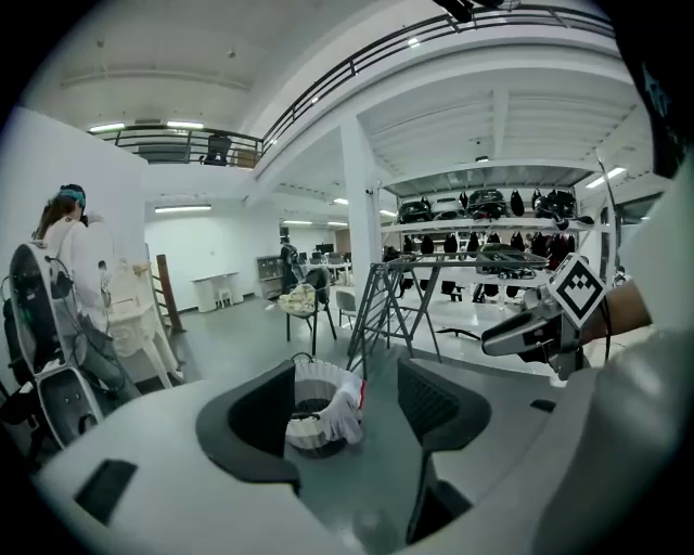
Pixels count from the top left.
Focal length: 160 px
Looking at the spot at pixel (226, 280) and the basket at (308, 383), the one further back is the spot at pixel (226, 280).
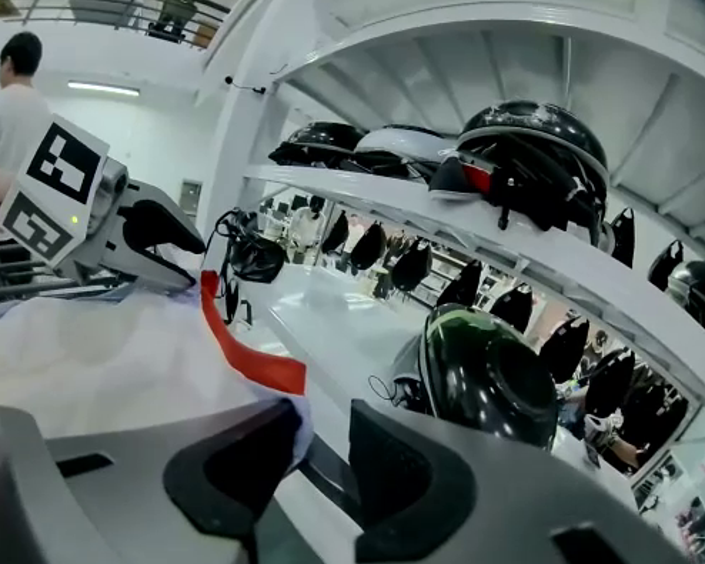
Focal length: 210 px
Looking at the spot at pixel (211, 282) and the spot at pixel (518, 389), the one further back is the spot at pixel (518, 389).
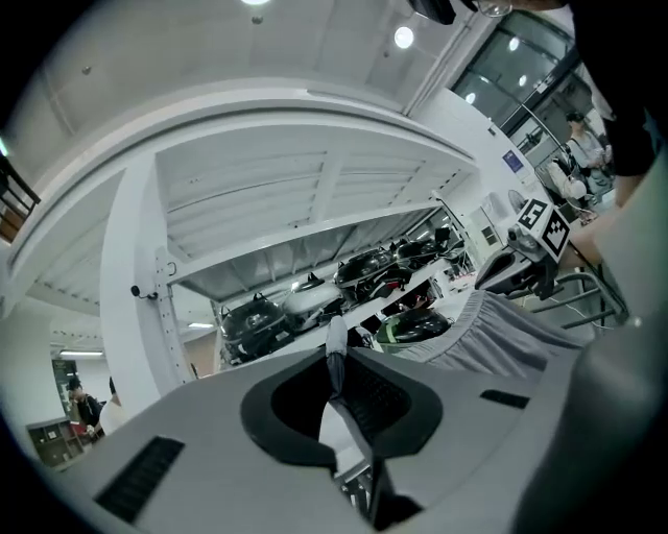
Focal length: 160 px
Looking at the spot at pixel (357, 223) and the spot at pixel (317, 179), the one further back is the spot at pixel (317, 179).
